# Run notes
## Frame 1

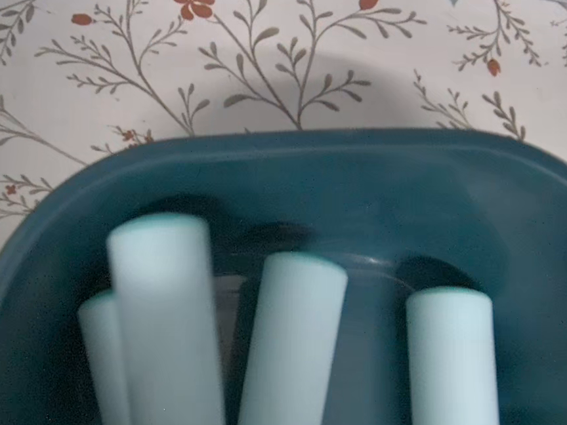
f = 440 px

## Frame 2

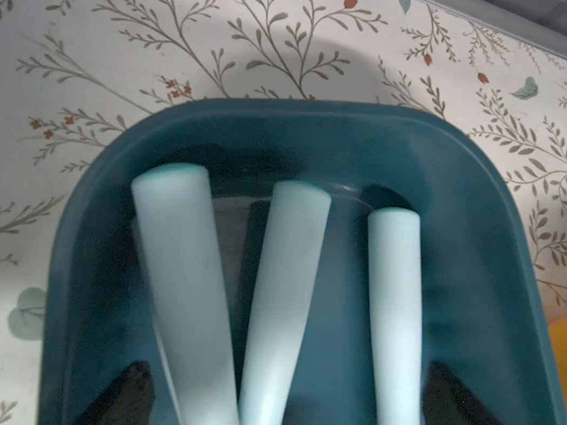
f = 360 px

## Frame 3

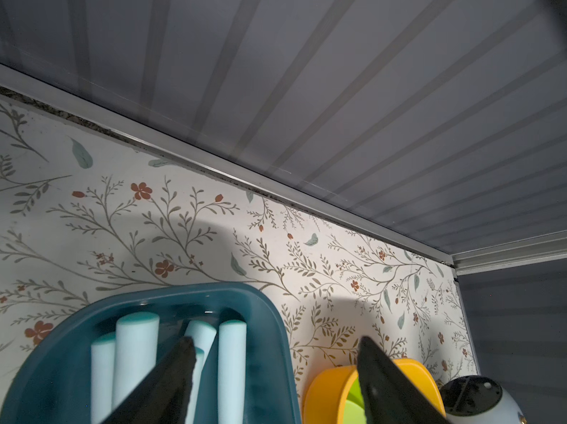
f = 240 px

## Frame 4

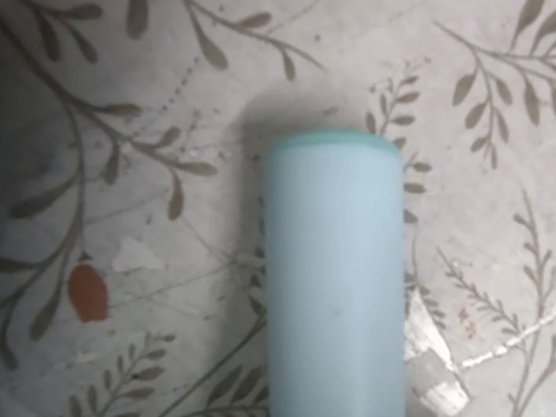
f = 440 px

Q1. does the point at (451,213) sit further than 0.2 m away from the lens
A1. No.

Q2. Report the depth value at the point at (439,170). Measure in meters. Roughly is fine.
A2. 0.09

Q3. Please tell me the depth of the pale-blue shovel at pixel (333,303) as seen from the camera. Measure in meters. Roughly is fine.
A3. 0.07

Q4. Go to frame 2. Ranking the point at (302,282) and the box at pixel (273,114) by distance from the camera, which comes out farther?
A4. point at (302,282)

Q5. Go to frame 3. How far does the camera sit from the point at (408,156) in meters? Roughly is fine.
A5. 0.31

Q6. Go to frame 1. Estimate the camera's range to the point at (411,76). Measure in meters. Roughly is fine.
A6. 0.21

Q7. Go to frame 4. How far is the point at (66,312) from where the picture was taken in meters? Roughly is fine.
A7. 0.10

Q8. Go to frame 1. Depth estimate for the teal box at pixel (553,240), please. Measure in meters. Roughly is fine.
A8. 0.13

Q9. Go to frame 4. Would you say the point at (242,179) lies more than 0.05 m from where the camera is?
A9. Yes.

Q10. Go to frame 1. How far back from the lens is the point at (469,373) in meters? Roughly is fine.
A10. 0.15

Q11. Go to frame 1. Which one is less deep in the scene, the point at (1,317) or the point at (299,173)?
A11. point at (1,317)

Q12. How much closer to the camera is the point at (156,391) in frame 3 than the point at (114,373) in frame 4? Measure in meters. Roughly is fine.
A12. 0.03

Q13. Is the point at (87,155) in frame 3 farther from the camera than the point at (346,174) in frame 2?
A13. Yes.

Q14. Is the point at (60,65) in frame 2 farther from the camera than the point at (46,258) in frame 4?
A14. Yes.

